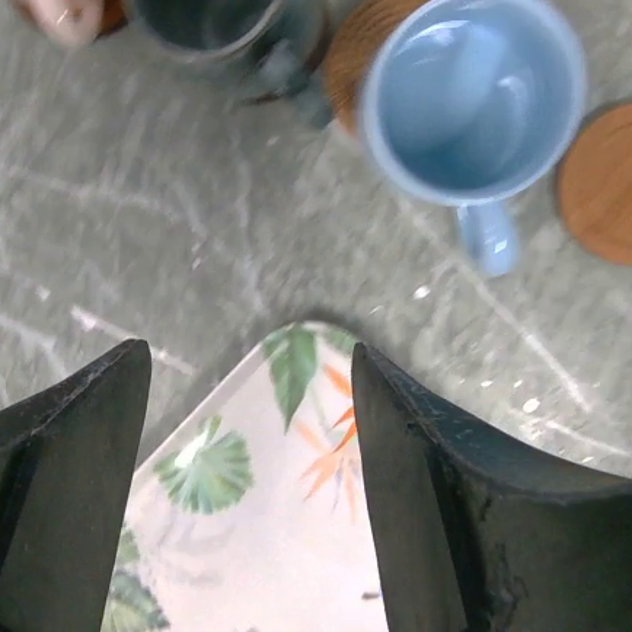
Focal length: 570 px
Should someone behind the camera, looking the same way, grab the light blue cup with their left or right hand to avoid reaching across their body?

Right.

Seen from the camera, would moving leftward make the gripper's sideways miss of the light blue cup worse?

Yes.

